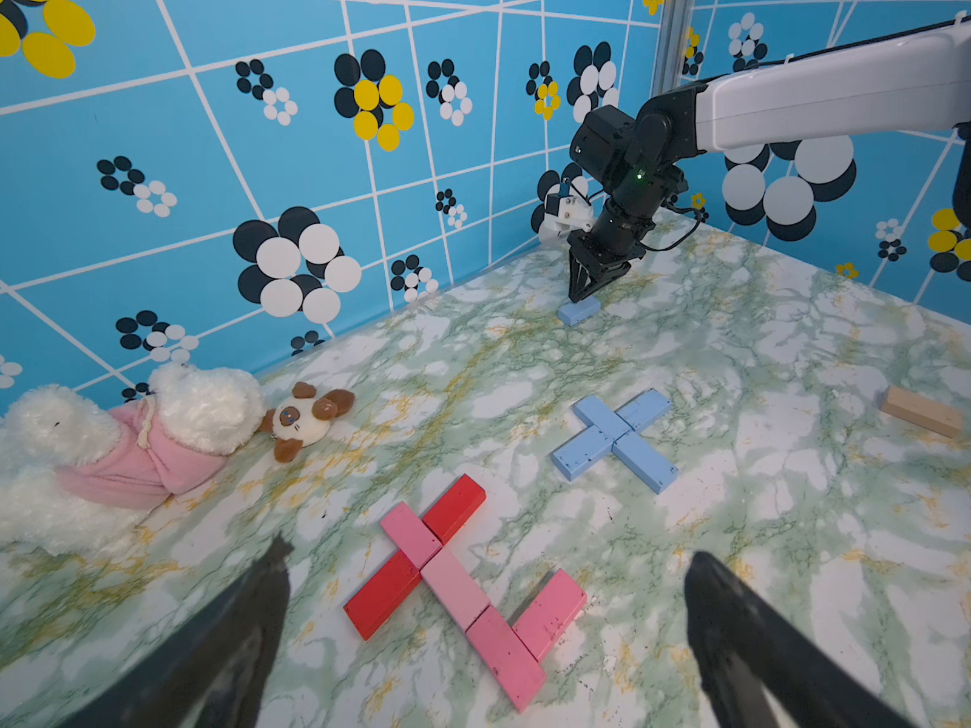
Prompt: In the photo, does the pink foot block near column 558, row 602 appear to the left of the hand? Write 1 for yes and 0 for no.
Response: 0

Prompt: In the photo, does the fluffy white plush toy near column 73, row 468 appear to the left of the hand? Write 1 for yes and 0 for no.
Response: 1

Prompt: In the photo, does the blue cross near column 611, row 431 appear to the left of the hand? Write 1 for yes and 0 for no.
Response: 0

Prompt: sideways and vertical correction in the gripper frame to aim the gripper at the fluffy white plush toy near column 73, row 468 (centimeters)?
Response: left 34.4 cm, down 15.8 cm

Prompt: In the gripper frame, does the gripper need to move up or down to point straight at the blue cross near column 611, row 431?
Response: down

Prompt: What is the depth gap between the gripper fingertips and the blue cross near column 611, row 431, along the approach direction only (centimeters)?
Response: about 29.6 cm

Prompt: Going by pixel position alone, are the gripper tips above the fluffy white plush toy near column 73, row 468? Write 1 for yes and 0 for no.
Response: 0

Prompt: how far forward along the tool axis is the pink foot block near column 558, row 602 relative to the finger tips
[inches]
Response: about 5.7 in

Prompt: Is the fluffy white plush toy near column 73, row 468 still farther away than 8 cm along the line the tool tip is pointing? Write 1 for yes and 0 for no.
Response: 1

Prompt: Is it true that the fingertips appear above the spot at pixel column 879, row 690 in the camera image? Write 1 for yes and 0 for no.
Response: 1

